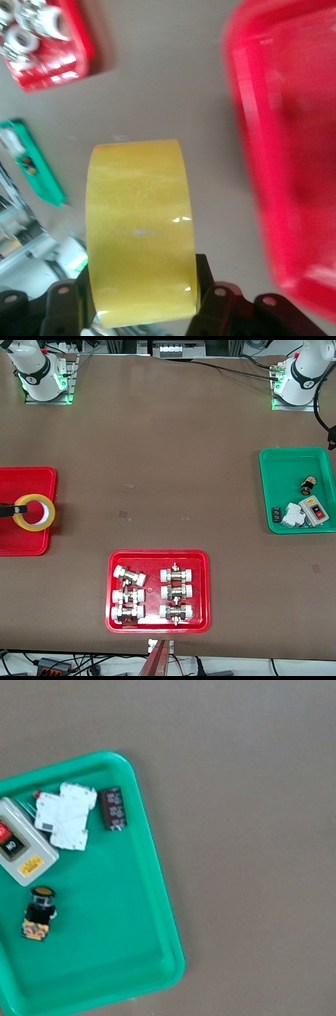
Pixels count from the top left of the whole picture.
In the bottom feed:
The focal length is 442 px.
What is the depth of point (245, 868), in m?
0.598
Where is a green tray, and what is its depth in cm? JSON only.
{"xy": [120, 974], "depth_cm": 63.1}
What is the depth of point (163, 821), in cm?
57.4
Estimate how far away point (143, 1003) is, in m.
0.650
